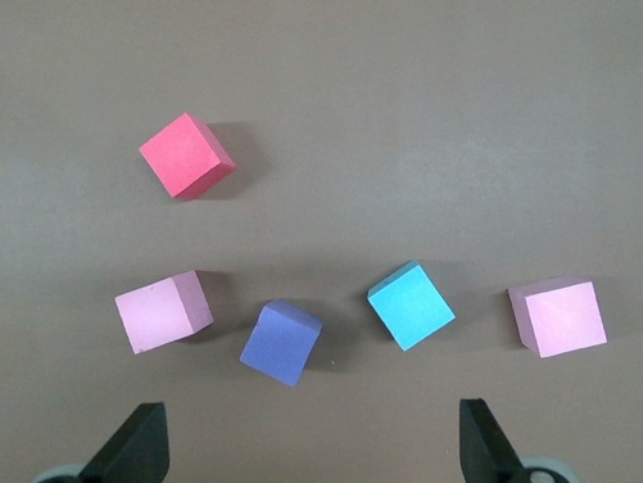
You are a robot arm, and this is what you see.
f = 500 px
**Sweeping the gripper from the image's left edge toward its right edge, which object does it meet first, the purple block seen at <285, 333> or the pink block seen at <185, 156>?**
the pink block

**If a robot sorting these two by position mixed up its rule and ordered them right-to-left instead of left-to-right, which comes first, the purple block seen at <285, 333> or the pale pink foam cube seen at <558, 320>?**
the pale pink foam cube

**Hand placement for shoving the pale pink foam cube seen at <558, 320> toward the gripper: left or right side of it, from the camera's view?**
right

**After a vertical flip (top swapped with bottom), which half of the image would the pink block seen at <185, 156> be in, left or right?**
left

